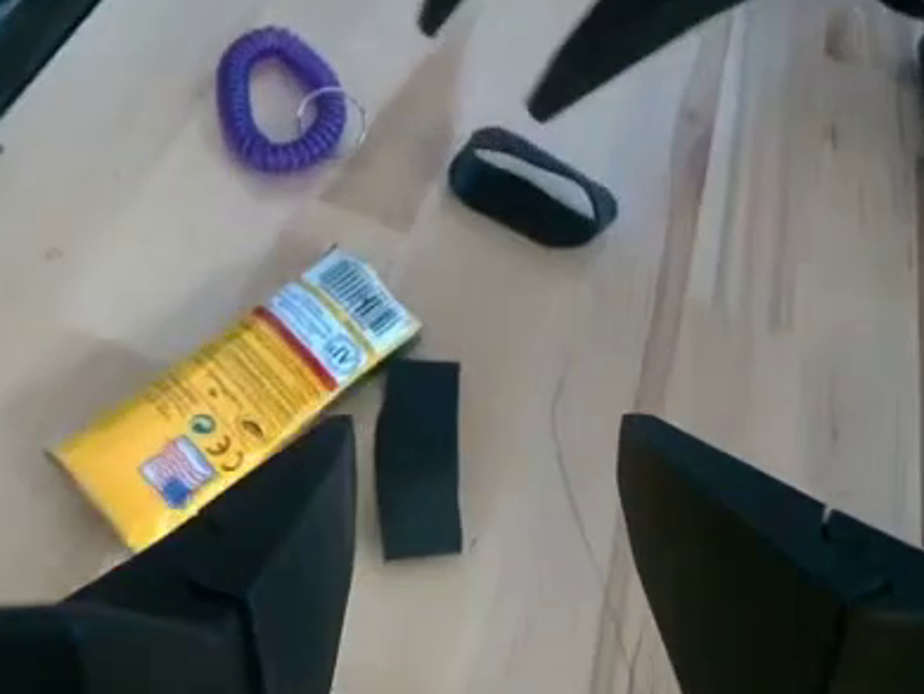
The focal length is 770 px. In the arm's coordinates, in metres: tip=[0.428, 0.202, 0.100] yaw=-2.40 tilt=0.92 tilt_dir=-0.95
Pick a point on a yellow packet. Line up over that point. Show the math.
Yellow packet: pixel (164, 453)
Spot straight below the gripper: (409, 592)
Gap right in the image: about -0.062 m
Gap up in the image: about 0.026 m
Image right, in the arm's axes = (cos(yaw), sin(yaw)) = (cos(-2.40), sin(-2.40)) = (-0.737, -0.675)
Image up, in the arm's axes = (-sin(yaw), cos(yaw)) = (0.675, -0.737)
Move = gap right * image right + gap up * image up = -0.062 * (-0.737, -0.675) + 0.026 * (0.675, -0.737) = (0.063, 0.023) m
New position = tip + move = (0.428, 0.202) + (0.063, 0.023) = (0.491, 0.225) m
Distance to move = sqrt(0.063^2 + 0.023^2) = 0.067 m
Lined up already (within 0.02 m)? 0.067 >= 0.02, so no
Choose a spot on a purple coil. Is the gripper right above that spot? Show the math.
Purple coil: pixel (280, 157)
Spot straight below the gripper: (409, 592)
Gap right in the image: about -0.045 m
Gap up in the image: about 0.128 m
Image right, in the arm's axes = (cos(yaw), sin(yaw)) = (cos(-2.40), sin(-2.40)) = (-0.737, -0.675)
Image up, in the arm's axes = (-sin(yaw), cos(yaw)) = (0.675, -0.737)
Move = gap right * image right + gap up * image up = -0.045 * (-0.737, -0.675) + 0.128 * (0.675, -0.737) = (0.120, -0.064) m
New position = tip + move = (0.428, 0.202) + (0.120, -0.064) = (0.548, 0.138) m
Distance to move = sqrt(0.120^2 + (-0.064)^2) = 0.136 m
Lined up (within 0.02 m)? 0.136 >= 0.02, so no
